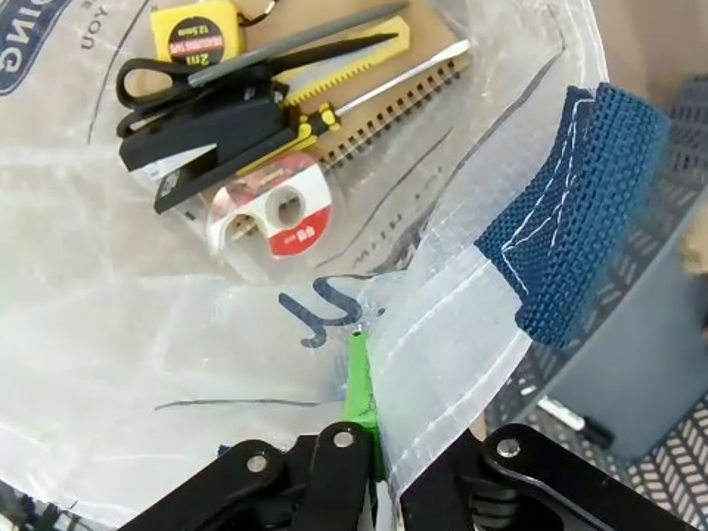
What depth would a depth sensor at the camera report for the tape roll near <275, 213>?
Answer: 33.5 centimetres.
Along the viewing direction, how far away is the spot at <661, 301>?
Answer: The depth is 37.9 centimetres.
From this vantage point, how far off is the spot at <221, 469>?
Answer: Estimated at 9.5 centimetres.
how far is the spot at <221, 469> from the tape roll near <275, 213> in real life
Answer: I'd say 25.2 centimetres.
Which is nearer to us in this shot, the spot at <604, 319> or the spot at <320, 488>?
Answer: The spot at <320, 488>, it seems.
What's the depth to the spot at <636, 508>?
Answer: Around 7.7 centimetres.
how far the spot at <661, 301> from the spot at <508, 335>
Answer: It's about 34.9 centimetres.
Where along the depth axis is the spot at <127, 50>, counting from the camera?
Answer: Roughly 30.9 centimetres from the viewpoint.
